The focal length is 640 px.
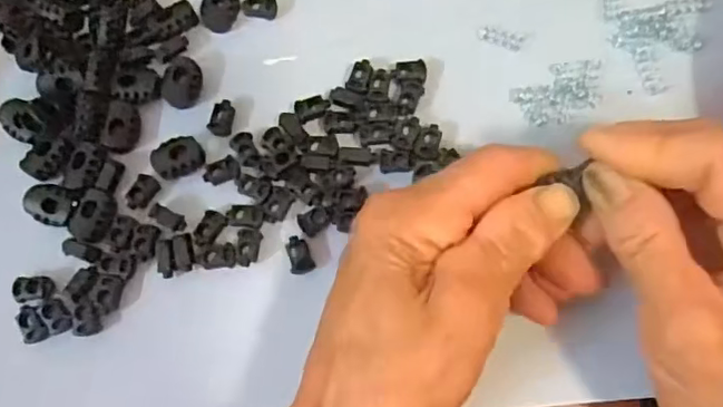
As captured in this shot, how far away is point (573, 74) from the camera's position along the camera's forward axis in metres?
0.274

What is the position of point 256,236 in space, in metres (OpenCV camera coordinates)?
(-0.043, 0.014, 0.267)

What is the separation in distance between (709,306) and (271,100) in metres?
0.190

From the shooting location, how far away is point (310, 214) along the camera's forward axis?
0.266 meters

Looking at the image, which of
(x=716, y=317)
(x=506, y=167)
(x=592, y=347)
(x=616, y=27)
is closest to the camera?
(x=716, y=317)

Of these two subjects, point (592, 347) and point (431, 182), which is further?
point (592, 347)

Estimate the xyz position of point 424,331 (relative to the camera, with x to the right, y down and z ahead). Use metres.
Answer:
(0.019, 0.037, 0.186)

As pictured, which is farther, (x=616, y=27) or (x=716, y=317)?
(x=616, y=27)

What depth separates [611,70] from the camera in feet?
0.896

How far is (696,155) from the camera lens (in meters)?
0.191

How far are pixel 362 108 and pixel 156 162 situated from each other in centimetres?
9.0

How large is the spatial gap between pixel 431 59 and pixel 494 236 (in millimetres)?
113

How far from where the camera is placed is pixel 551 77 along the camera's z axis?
0.275 meters

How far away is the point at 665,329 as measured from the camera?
0.633 ft

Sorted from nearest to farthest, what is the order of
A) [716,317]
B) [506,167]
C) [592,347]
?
[716,317], [506,167], [592,347]

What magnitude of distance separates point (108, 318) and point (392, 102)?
0.487 feet

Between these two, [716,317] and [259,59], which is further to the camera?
[259,59]

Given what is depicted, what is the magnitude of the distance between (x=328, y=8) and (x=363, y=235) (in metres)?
0.138

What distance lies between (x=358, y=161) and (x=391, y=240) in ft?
0.260

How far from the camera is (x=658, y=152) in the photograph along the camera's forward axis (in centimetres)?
19.6

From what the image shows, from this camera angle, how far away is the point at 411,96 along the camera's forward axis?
0.276 meters

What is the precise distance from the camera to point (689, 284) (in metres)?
0.189

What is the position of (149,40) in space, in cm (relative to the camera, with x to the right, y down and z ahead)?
(-9.5, -7.3, 28.9)
